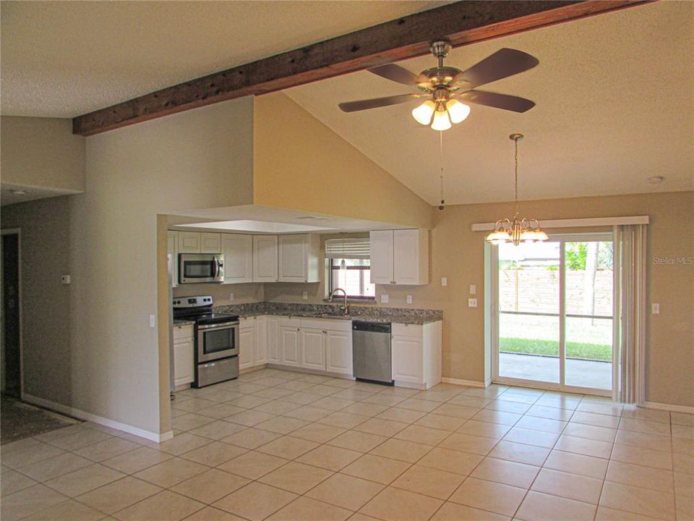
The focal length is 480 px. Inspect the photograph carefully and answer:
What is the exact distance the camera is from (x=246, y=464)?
388cm

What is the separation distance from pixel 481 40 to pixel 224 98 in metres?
1.87

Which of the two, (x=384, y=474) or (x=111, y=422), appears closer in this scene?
(x=384, y=474)

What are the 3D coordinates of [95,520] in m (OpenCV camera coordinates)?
(-1.59, 1.64, 3.06)

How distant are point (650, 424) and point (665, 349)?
881 millimetres

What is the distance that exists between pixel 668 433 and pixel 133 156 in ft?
18.3

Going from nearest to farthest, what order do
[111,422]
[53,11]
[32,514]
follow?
[53,11] < [32,514] < [111,422]

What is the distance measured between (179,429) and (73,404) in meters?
1.30

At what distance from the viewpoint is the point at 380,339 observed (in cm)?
630

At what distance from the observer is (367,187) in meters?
5.03

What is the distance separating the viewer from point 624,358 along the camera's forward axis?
535 centimetres

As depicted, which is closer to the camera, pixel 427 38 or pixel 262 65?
pixel 427 38

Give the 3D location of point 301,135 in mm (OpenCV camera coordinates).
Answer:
(-380, -1033, 4012)

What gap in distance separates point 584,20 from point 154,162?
342cm

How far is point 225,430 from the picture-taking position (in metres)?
4.65

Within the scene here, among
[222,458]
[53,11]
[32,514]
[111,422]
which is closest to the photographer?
[53,11]

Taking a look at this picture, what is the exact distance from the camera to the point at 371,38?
2.79 metres

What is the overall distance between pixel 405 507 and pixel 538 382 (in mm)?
3543

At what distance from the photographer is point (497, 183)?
17.8 feet

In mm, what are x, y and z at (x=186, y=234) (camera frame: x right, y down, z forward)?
(-2096, -345, 6340)

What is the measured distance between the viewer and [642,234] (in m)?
5.26

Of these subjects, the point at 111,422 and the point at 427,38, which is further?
the point at 111,422

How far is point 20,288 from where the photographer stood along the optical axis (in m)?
5.61
